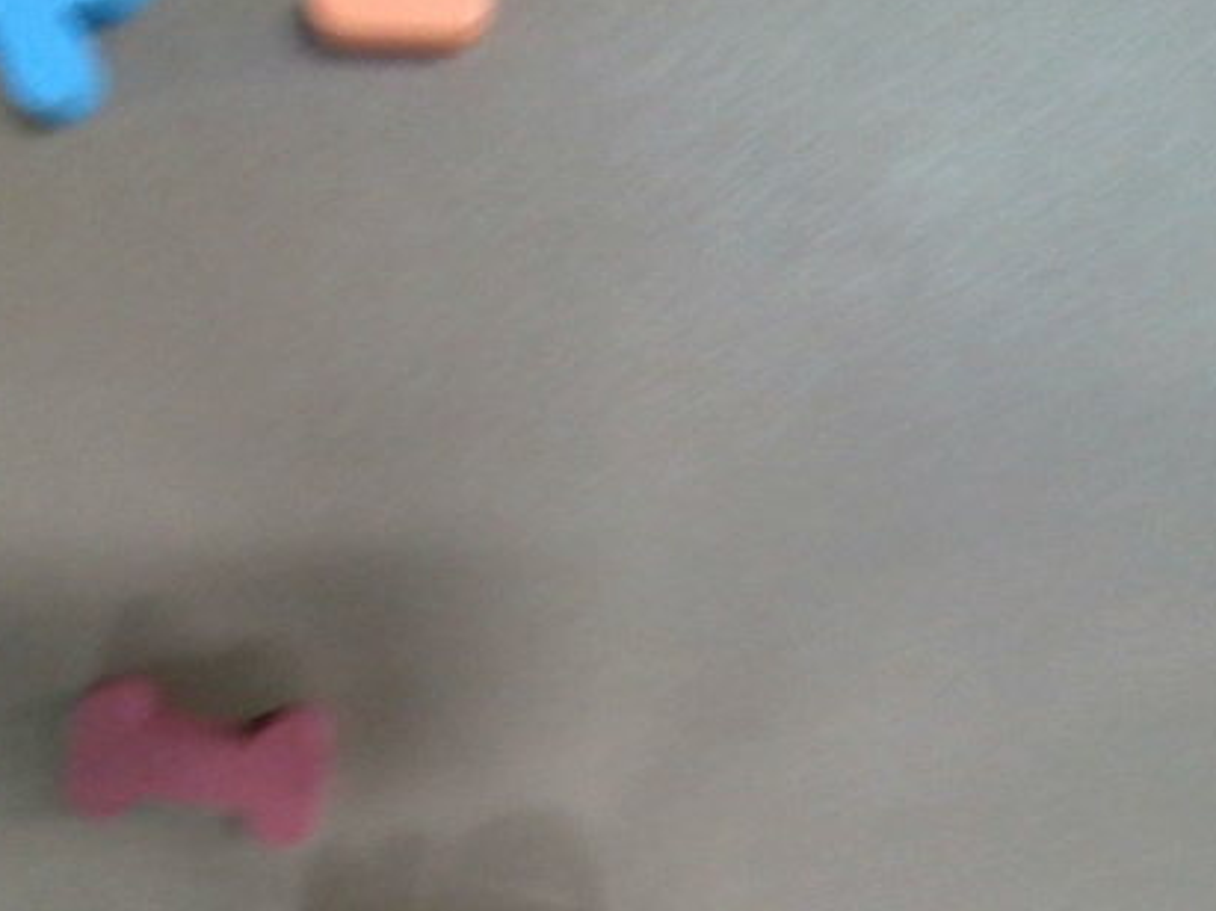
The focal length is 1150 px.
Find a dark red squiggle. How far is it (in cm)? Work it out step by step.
Position in the image: (196, 761)
Edges: (66, 738), (329, 779)
Span in the image = sqrt((329 - 66)**2 + (779 - 738)**2) = 266 px
Physical span ~ 3.3 cm
Distance = focal length * physical span / span in the image = 1150 * 3.3 / 266 = 14.3 cm
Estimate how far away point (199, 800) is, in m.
0.146
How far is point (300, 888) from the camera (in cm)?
15.8
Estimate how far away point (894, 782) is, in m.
0.160
